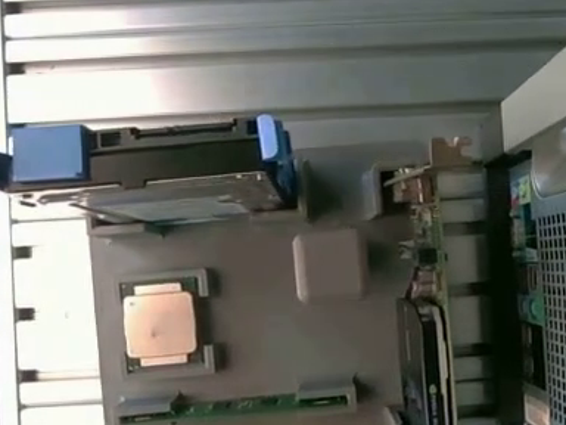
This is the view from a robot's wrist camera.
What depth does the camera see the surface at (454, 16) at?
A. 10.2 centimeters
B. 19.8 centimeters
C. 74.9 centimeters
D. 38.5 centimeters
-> D.
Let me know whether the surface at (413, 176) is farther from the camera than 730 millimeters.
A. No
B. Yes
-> A.
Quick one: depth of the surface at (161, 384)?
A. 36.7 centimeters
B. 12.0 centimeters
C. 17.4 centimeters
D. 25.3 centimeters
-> A.
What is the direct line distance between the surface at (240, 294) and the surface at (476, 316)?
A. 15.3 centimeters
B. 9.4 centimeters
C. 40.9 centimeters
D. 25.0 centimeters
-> A.
